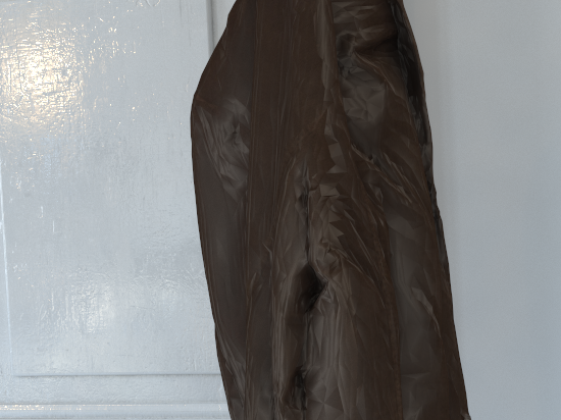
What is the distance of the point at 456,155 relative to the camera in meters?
1.14

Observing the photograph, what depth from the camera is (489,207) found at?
3.71 ft

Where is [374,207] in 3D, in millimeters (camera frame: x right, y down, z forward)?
(75, -2, 714)

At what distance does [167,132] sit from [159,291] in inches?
7.9

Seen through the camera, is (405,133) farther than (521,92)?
No

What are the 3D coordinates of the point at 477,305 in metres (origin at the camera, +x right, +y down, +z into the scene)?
(0.25, 0.12, 1.13)

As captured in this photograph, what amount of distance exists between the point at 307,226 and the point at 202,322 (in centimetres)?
50

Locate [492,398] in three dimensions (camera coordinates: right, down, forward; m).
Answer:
(0.27, 0.24, 1.13)

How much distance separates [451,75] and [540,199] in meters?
0.19

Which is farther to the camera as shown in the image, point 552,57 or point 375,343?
point 552,57

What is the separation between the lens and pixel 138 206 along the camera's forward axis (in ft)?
3.83

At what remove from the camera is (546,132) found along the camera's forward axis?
1.11 m

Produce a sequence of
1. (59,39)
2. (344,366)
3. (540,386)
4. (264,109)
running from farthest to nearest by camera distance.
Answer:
(59,39) > (540,386) > (264,109) > (344,366)

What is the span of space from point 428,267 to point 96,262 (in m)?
0.57

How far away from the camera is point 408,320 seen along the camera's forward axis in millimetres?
724

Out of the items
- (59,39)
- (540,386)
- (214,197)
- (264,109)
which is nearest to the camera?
(264,109)

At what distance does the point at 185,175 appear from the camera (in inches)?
45.3

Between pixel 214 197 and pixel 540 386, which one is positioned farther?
pixel 540 386

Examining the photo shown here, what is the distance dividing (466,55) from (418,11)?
8cm

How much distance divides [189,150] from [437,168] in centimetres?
31

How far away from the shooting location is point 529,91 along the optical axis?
44.1 inches

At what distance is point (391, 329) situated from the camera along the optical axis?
0.69 m

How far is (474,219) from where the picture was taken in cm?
114
